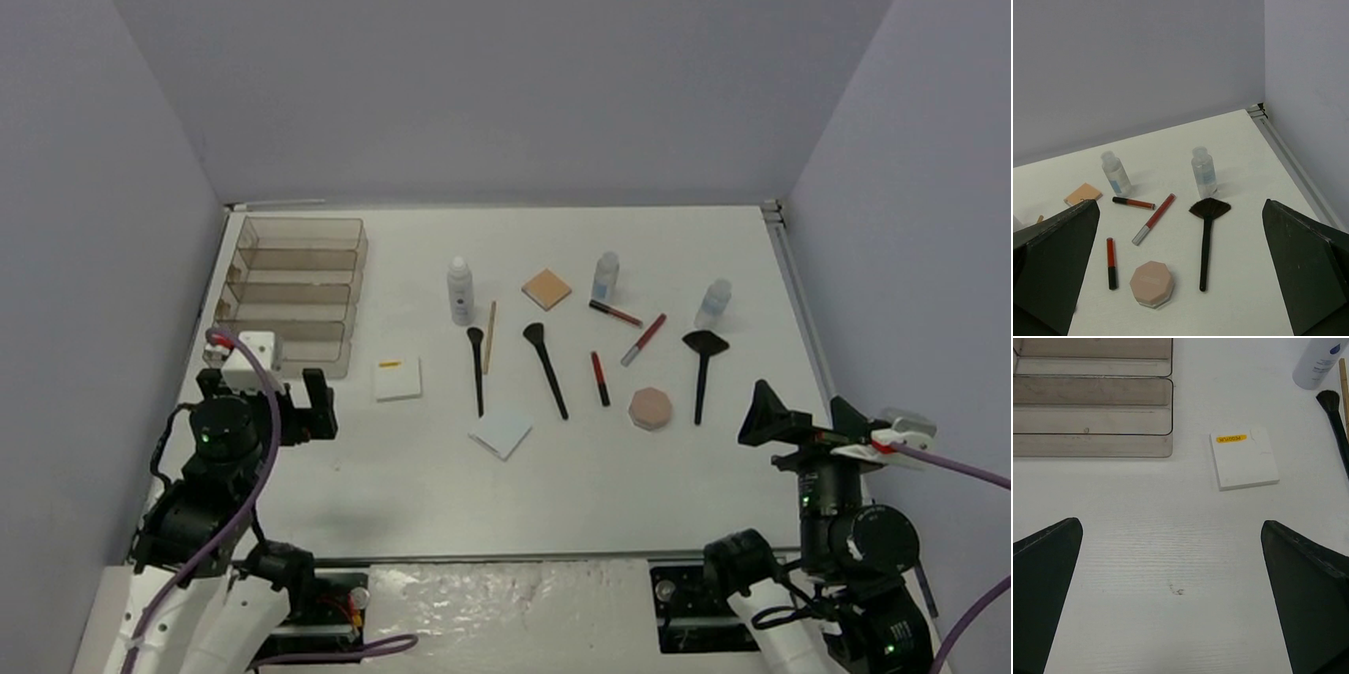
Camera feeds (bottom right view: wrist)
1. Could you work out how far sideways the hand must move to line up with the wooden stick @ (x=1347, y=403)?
Roughly 23 cm right for the wooden stick @ (x=1347, y=403).
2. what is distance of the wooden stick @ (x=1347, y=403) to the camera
42 cm, roughly.
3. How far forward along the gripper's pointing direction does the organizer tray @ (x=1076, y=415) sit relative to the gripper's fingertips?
Around 25 cm to go.
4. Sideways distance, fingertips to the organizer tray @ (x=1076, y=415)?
From here, 14 cm left.
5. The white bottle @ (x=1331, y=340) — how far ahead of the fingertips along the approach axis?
Something like 28 cm.
